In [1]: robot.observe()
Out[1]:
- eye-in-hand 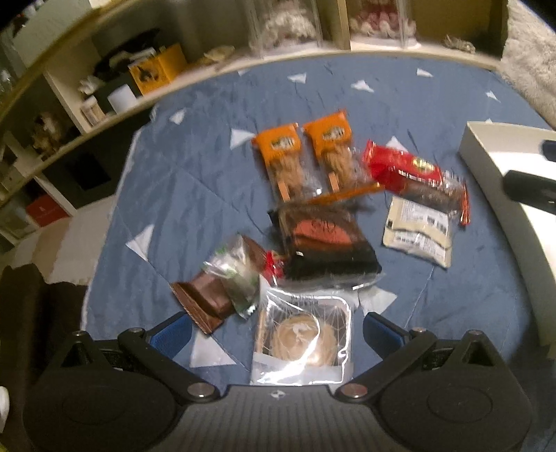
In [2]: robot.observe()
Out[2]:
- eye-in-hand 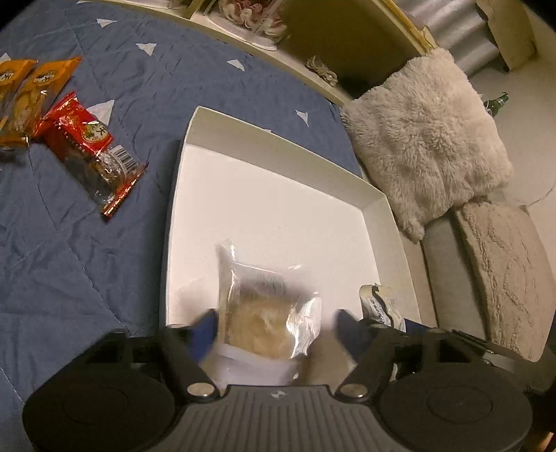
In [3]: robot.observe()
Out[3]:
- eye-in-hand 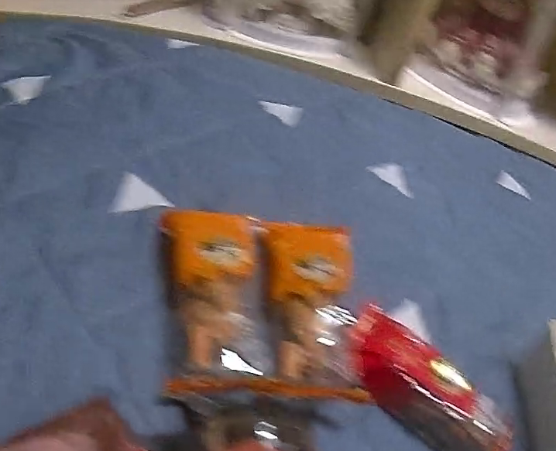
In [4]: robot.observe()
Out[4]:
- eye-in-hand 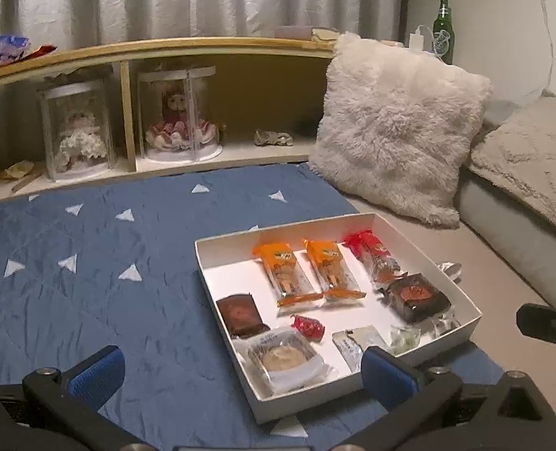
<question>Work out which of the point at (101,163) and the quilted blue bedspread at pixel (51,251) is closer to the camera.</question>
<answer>The nearer one is the quilted blue bedspread at pixel (51,251).</answer>
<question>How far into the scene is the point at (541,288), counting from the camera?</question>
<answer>The camera is 55 cm from the point at (541,288).</answer>
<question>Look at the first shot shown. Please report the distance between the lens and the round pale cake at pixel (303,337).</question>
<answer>Around 18 cm.</answer>
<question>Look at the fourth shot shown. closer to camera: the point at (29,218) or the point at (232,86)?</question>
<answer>It's the point at (29,218).</answer>
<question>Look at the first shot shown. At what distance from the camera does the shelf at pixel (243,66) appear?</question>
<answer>Around 45 cm.</answer>
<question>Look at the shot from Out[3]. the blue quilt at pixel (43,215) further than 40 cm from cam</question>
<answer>No.</answer>
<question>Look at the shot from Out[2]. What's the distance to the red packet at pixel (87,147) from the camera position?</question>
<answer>Estimated at 16 cm.</answer>
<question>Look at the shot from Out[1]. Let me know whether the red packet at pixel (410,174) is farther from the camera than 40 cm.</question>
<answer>No.</answer>
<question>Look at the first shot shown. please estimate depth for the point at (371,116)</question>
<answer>It's about 31 cm away.</answer>
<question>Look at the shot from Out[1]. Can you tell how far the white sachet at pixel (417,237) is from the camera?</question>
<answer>That's 22 cm.</answer>
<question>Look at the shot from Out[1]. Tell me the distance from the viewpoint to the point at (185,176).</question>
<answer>Looks like 30 cm.</answer>
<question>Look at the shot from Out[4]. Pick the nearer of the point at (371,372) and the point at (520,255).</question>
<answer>The point at (371,372), I think.</answer>
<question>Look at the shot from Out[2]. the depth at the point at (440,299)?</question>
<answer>Maybe 53 cm.</answer>
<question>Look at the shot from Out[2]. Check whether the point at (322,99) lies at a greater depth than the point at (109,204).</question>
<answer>Yes.</answer>
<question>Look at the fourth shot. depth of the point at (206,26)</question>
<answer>Looks like 93 cm.</answer>
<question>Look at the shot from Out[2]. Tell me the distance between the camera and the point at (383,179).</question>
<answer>I'd say 51 cm.</answer>
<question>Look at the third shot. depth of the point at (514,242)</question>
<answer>Somewhere near 50 cm.</answer>
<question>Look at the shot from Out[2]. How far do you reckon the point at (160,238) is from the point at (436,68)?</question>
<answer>It's about 63 cm.</answer>
